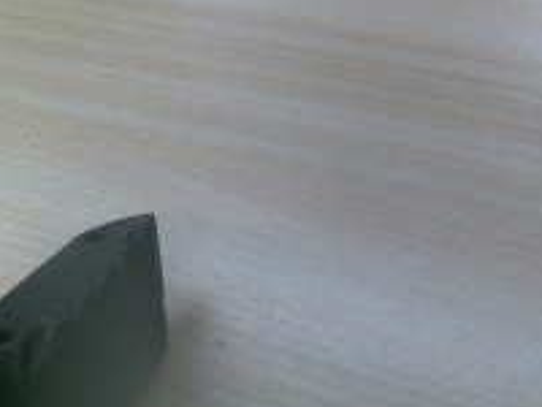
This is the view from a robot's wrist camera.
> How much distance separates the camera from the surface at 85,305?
Depth: 7.1 cm.
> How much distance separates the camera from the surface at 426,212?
Depth: 11.2 cm.
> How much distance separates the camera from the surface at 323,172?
Depth: 12.0 cm.
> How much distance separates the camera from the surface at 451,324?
Depth: 10.2 cm.
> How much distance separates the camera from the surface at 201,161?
Depth: 12.4 cm.
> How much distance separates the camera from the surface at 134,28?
Depth: 14.4 cm.
